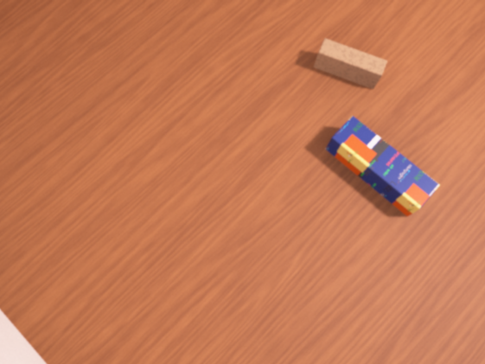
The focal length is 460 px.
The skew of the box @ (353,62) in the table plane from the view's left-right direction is 22 deg.
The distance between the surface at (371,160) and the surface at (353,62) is 0.14m.
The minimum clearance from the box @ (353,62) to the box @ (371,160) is 0.07m.
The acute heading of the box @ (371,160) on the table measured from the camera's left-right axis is 42 deg.
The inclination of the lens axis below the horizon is 71 deg.
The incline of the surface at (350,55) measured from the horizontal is 0 deg.
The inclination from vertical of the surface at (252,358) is 90 deg.
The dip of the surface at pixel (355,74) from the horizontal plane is 90 deg.
